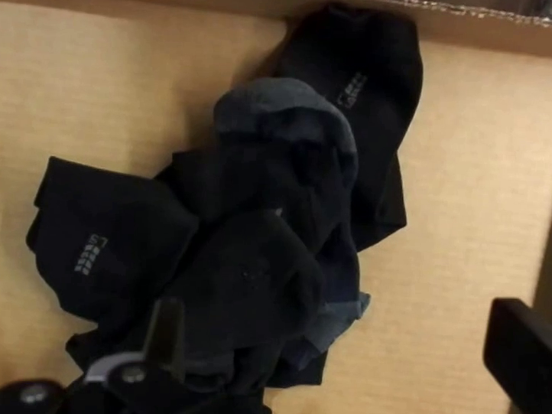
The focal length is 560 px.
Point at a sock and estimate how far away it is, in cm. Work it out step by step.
Location: (114, 227)
Edge pixels: (92, 320), (125, 174)
Size in pixels = √((125 − 92)² + (320 − 174)²) = 150 px
Real size ≈ 8.8 cm
Depth = focal length × real size / size in pixels = 560 × 8.8 / 150 = 32.9 cm
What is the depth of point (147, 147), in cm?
33.2
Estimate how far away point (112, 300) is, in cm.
32.1
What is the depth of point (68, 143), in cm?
33.1
